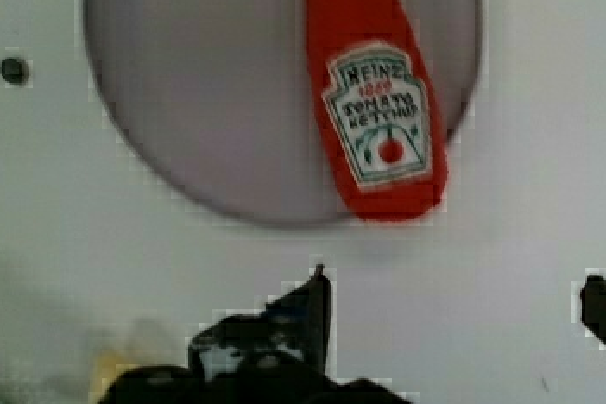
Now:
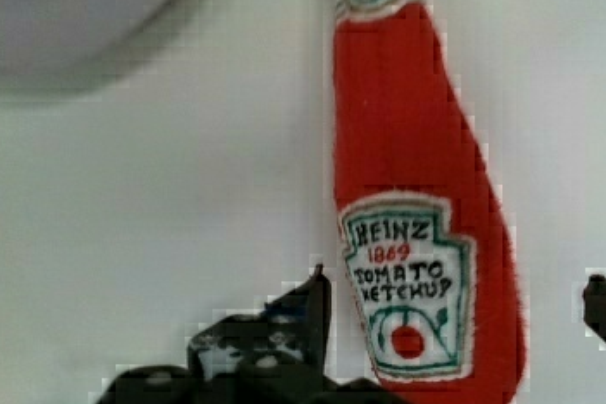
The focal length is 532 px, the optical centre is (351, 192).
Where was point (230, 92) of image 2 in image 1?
out of view
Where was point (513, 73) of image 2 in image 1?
out of view
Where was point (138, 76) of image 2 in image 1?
out of view
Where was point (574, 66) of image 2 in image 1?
out of view
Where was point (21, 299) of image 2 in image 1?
out of view
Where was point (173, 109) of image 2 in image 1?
out of view
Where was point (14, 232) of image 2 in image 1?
out of view
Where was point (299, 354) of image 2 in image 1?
on the gripper
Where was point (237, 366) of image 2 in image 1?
on the gripper
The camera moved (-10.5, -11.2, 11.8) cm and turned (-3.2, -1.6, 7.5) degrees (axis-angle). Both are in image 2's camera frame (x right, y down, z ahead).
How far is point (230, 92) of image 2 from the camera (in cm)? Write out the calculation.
Same point in image 1: out of view, so can't triangulate
Estimated depth ≈ 22.0 cm
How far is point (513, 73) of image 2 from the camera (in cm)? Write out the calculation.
Same point in image 1: out of view, so can't triangulate
Estimated depth ≈ 21.8 cm
